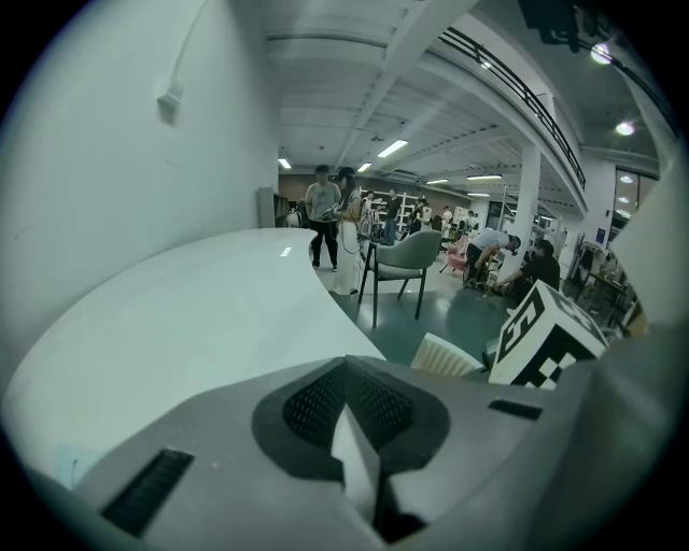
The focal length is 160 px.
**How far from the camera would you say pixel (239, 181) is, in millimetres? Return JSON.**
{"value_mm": 914}

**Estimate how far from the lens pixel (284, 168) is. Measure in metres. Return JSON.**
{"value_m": 4.583}

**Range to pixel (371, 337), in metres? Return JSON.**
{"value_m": 1.157}

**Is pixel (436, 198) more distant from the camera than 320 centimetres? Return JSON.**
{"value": true}

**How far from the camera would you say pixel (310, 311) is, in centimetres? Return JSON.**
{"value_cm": 19.2}

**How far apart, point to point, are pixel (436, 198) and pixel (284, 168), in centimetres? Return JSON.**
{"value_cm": 506.6}

